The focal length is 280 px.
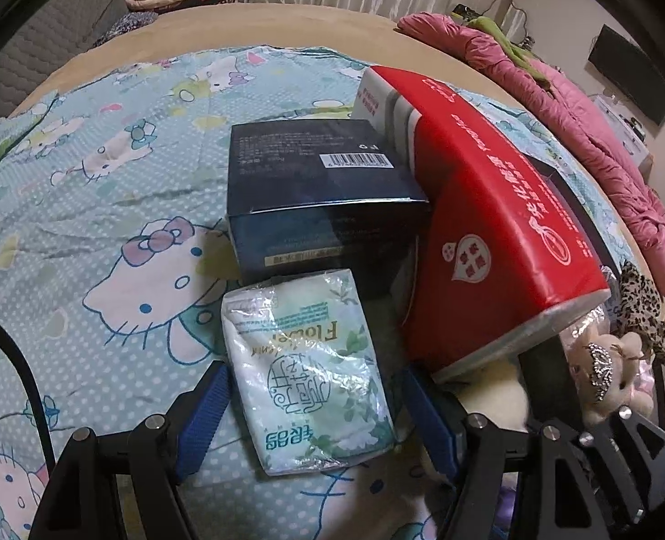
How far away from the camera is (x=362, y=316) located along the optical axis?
0.107 metres

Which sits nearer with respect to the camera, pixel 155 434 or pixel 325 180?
pixel 155 434

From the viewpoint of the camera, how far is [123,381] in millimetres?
95

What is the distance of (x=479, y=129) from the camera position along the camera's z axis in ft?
0.370

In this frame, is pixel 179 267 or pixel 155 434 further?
pixel 179 267

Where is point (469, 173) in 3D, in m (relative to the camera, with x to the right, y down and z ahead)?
(0.049, -0.035, 0.088)

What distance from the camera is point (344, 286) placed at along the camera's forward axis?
4.25 inches

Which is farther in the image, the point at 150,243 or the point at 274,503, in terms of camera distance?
the point at 150,243

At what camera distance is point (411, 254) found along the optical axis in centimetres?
11.8

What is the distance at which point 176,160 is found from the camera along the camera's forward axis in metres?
0.180

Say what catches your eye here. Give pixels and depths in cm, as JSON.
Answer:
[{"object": "tissue packet", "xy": [308, 373], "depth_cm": 9.6}, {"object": "dark box", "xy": [321, 201], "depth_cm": 9.3}]

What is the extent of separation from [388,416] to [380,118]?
143mm

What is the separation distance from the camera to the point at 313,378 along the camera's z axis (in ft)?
0.314

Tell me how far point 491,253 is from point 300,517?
0.413 ft

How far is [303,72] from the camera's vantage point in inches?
12.02

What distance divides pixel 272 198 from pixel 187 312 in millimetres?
77

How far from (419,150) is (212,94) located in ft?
0.855

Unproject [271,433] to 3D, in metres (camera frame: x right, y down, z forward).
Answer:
(-0.022, 0.061, 0.090)
